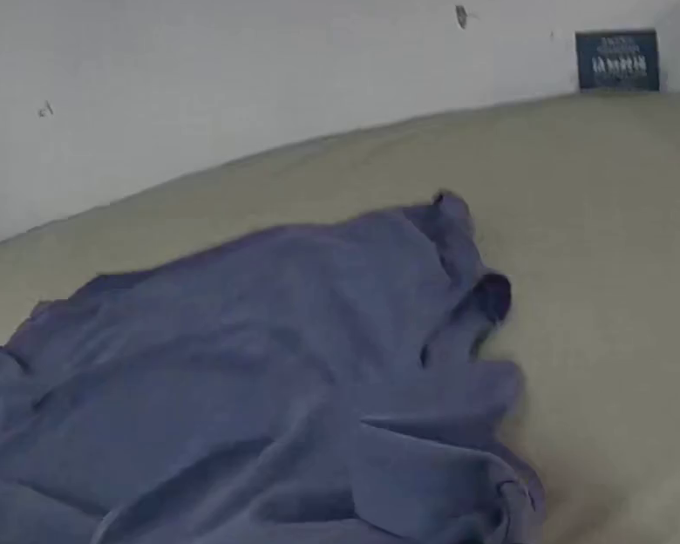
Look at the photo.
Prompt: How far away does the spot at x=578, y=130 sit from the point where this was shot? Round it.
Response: 64 cm

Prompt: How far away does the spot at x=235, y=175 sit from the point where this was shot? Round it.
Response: 92 cm

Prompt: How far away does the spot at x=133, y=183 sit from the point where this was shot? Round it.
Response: 115 cm

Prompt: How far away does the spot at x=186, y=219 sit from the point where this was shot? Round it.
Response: 77 cm

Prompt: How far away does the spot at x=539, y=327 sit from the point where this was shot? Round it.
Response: 32 cm

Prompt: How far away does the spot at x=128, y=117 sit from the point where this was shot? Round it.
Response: 107 cm

